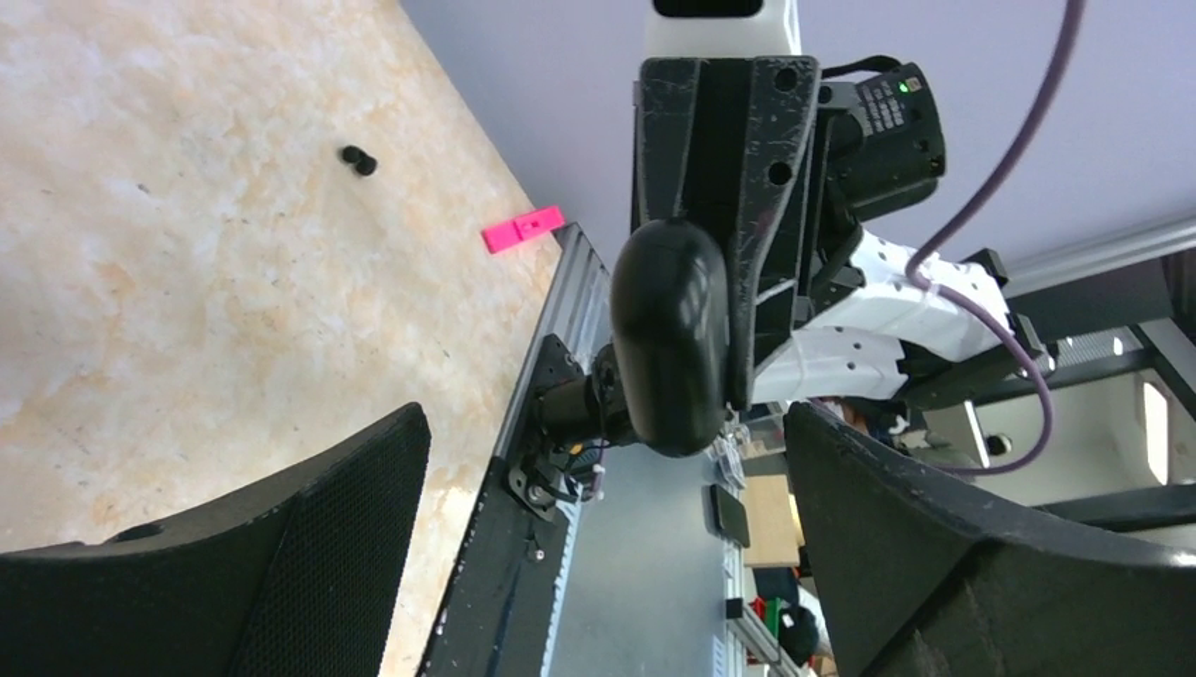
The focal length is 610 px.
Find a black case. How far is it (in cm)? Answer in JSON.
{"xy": [669, 340], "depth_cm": 13.4}
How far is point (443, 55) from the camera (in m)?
0.67
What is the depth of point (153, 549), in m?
0.06
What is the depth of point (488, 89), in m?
0.70
